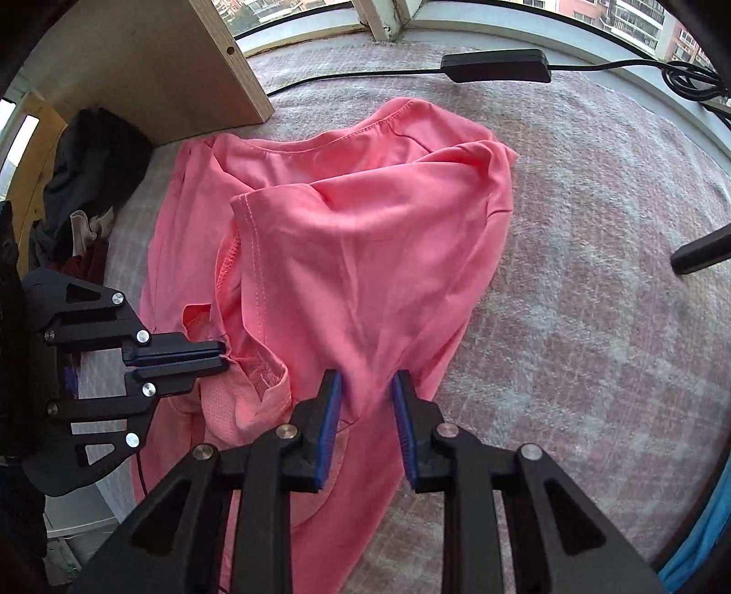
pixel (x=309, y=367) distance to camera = 0.129 metres
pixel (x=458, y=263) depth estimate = 0.119 metres
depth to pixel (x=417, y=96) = 0.152 metres
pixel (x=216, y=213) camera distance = 0.170 metres
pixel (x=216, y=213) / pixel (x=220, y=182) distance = 0.024 metres
